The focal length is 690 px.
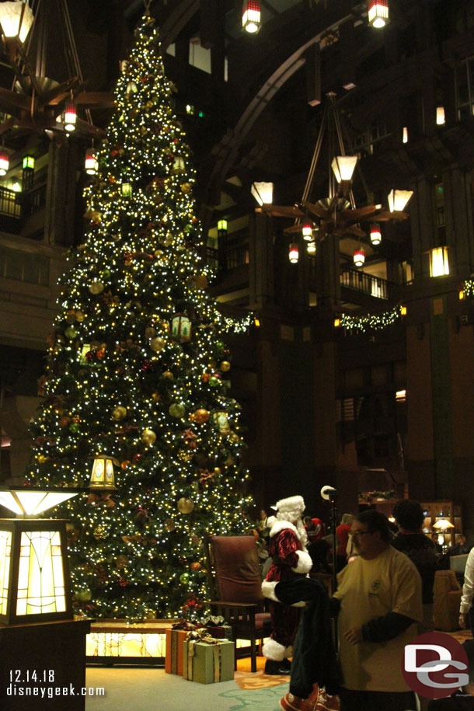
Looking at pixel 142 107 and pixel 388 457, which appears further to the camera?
pixel 388 457

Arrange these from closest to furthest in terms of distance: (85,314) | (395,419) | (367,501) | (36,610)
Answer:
(36,610) < (85,314) < (395,419) < (367,501)

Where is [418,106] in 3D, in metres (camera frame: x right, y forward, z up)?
(3.85, 14.68, 5.30)

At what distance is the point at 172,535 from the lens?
6.52 metres

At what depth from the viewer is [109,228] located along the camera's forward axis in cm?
747

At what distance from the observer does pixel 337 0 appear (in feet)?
38.5

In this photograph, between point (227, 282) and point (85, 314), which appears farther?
point (227, 282)

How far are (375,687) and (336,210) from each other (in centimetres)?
759

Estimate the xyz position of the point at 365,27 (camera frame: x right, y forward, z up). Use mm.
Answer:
(2793, 15008, 7122)

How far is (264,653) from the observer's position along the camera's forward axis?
5.17 metres

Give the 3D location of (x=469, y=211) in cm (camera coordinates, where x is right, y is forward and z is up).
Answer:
(473, 1403, 292)

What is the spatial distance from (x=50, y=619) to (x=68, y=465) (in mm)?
3831

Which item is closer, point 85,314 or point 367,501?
point 85,314

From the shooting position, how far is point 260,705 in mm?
4496

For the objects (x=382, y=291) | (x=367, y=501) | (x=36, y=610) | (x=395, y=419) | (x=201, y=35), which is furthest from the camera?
(x=382, y=291)

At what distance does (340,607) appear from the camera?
2656mm

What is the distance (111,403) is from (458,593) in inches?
170

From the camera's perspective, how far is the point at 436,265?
14211 millimetres

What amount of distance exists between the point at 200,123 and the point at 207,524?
10682 millimetres

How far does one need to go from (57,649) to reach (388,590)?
1514 millimetres

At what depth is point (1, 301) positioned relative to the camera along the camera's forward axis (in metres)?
11.1

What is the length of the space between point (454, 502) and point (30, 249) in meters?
8.97

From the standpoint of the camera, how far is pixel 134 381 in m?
6.89
